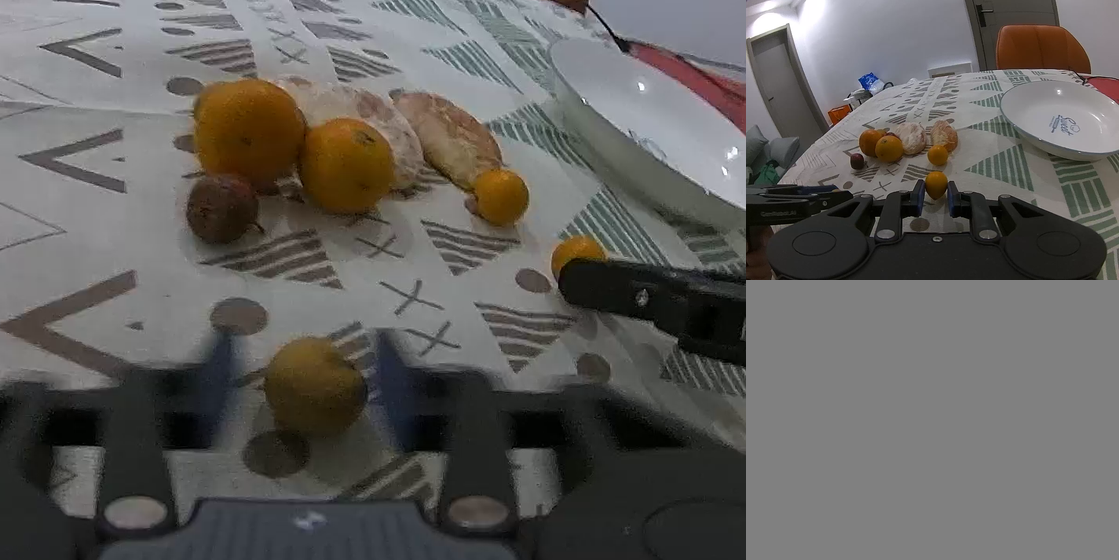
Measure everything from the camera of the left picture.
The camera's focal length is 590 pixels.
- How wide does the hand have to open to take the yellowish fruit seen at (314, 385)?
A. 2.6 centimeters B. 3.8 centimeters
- A
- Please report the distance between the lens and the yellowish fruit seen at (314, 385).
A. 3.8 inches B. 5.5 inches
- B
